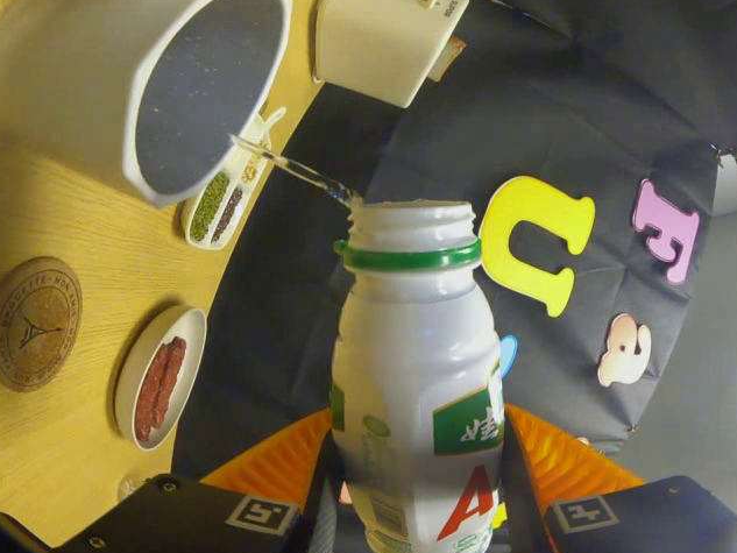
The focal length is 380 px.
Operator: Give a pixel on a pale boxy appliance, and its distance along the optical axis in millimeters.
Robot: (384, 29), 411 mm
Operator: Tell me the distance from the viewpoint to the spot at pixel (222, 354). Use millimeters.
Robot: 768
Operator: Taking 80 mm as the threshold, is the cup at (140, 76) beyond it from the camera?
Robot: no
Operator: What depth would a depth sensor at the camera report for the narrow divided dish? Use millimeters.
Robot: 452
